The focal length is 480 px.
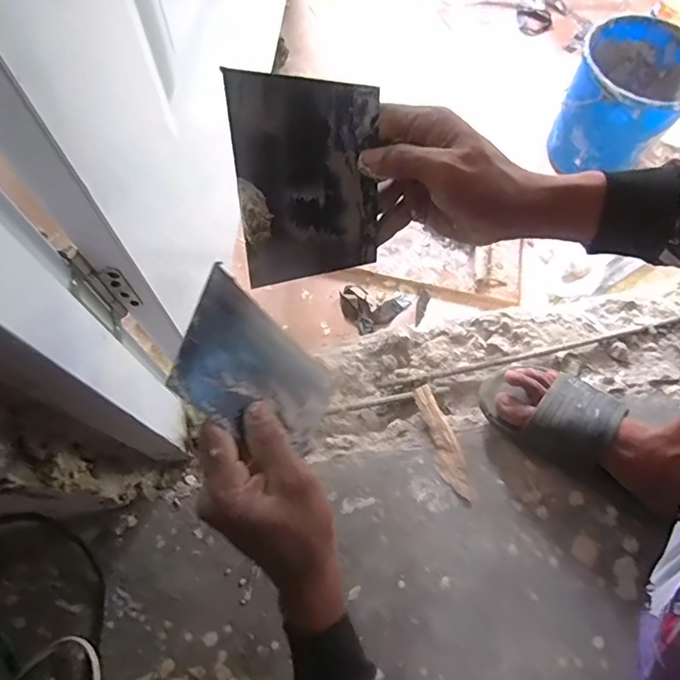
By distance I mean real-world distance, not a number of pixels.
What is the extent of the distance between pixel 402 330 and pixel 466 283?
0.397 metres

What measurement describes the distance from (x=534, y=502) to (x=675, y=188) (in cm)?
41.3

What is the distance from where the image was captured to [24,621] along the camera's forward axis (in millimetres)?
529

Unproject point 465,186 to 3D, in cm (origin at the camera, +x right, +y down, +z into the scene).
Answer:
(8.1, -10.0, 31.4)

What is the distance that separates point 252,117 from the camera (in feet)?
1.025

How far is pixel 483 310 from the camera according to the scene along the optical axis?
3.315ft

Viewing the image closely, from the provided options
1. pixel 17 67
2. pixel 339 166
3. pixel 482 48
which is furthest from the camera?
pixel 482 48

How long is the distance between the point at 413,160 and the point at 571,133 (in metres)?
0.940

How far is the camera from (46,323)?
290mm

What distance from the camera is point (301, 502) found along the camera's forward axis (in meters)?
0.301

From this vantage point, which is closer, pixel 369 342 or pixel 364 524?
pixel 364 524

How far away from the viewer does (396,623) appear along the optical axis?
1.774ft

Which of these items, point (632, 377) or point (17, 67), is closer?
point (632, 377)

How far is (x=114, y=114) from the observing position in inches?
44.46

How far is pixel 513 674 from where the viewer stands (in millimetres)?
527

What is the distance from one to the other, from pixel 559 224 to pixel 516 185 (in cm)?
5.2

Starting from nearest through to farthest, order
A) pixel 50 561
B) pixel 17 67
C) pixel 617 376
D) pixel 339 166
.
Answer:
pixel 339 166, pixel 50 561, pixel 617 376, pixel 17 67

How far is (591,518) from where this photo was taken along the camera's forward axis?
0.589 m

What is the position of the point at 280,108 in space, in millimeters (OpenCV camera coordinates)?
(-39, -151, 315)

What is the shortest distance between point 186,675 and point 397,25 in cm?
157.1

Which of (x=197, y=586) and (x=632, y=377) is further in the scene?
(x=632, y=377)

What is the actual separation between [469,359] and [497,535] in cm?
23.0

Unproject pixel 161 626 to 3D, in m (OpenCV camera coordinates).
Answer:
(-0.197, 0.317, 0.535)
